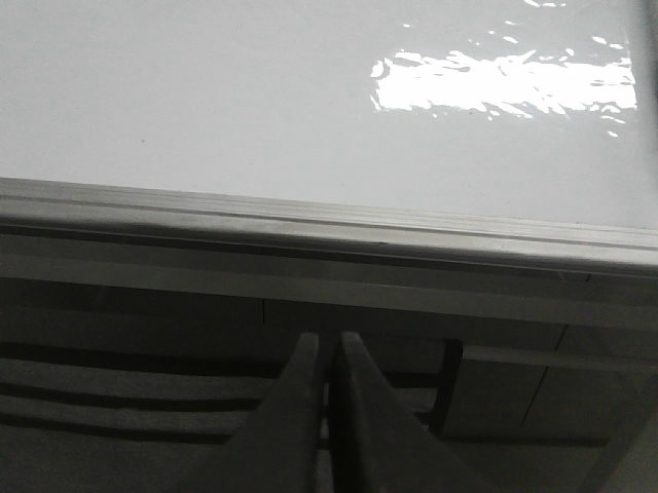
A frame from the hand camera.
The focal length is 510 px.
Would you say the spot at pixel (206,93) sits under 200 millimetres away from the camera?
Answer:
no
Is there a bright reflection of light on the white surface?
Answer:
Yes, there is
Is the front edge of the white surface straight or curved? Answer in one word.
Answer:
Straight
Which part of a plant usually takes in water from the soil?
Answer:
The roots
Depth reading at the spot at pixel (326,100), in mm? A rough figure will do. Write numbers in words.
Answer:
two hundred forty millimetres
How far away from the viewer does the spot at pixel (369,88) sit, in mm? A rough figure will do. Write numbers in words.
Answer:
two hundred forty-one millimetres
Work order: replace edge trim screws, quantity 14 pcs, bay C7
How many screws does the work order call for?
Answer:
14 pcs
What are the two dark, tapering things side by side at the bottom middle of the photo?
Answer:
Gripper fingers
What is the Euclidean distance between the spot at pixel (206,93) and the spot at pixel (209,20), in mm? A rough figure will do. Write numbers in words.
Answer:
thirty-eight millimetres
